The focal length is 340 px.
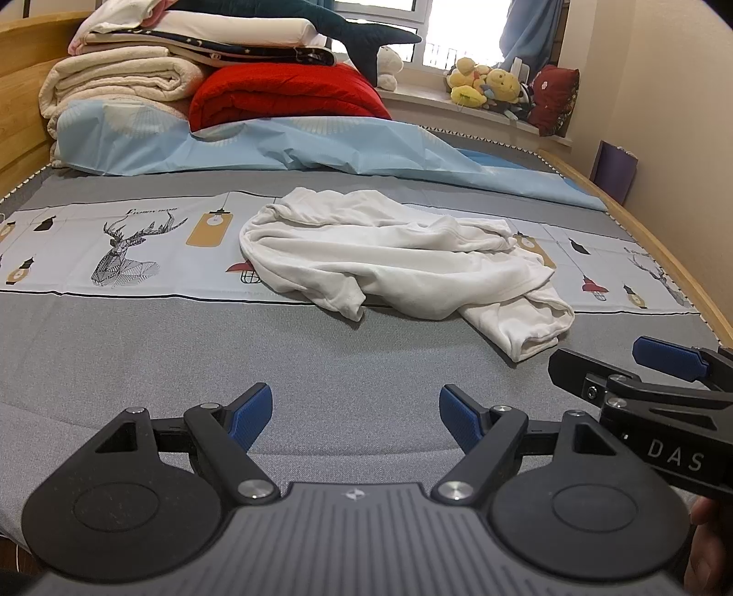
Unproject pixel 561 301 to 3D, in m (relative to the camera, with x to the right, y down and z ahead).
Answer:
(0.295, -0.009, 0.437)

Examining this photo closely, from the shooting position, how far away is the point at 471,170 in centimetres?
89.9

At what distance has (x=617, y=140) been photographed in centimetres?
112.0

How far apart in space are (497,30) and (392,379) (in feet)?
7.92

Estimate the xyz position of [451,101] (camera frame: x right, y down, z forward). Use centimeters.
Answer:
(40.4, -90.9, 126.8)

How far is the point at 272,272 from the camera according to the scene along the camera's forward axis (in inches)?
16.90

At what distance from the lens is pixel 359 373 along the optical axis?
35.3cm

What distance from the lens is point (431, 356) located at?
0.38 meters

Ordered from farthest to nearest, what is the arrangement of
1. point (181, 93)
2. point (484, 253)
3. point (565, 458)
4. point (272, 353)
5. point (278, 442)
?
point (181, 93)
point (484, 253)
point (272, 353)
point (278, 442)
point (565, 458)

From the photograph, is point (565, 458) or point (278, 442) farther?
point (278, 442)

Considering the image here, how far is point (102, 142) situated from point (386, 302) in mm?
884

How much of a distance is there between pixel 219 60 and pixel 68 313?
81.5 cm

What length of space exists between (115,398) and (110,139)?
2.572ft

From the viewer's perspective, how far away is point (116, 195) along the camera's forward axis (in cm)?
61.5

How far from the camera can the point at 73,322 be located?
1.112 feet

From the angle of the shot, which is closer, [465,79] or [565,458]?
[565,458]

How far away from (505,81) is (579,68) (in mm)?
415

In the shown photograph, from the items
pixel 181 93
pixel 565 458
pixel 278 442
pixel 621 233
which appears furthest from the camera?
pixel 621 233

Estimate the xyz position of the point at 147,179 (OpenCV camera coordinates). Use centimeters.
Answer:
(-52.8, -32.0, 68.5)

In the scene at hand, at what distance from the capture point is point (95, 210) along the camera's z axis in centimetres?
55.7

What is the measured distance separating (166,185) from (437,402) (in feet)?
2.38

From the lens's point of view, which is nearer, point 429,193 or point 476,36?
point 429,193

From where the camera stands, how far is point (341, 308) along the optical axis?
1.297 ft
